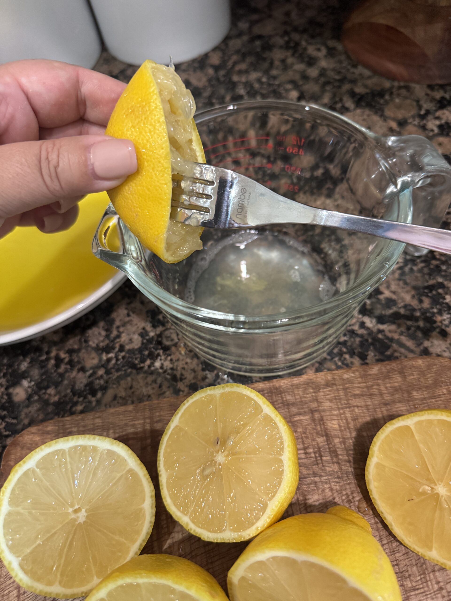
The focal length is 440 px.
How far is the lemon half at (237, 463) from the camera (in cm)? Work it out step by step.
Edge pixels: (228, 383), (228, 542)
Physical span ~ 6.3 cm
Span in pixels = 542 - 383 = 159 px
Distance from the camera = focal length * physical span / span in pixels = 440 * 6.3 / 159 = 17.4 cm
